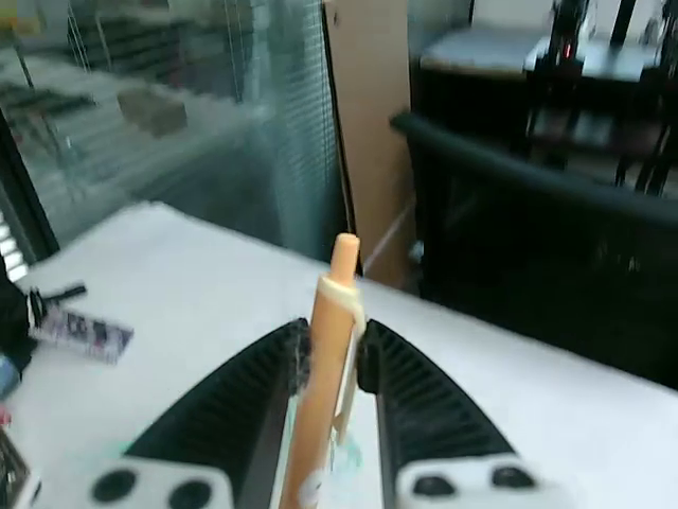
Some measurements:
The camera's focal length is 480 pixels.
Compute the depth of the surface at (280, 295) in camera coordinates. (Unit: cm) About 64.5 centimeters
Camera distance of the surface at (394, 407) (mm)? About 97 millimeters
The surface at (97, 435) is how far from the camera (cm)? About 48.5 centimeters
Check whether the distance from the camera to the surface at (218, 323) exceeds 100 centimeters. Nope
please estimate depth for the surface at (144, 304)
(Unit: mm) About 641 millimeters
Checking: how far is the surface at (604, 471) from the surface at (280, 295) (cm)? About 40.4 centimeters
